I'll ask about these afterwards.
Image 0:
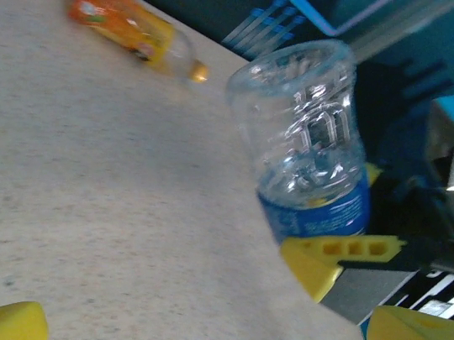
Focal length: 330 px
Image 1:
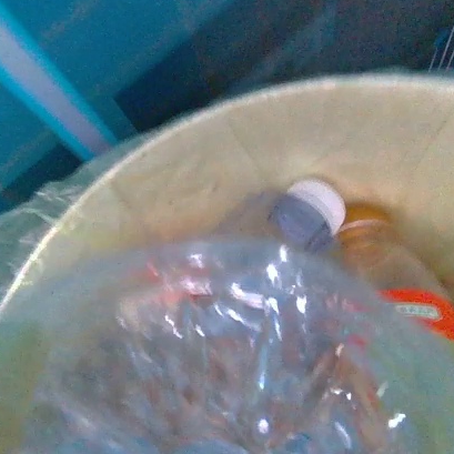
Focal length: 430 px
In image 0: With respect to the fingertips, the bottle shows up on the left side of the frame.
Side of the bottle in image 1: right.
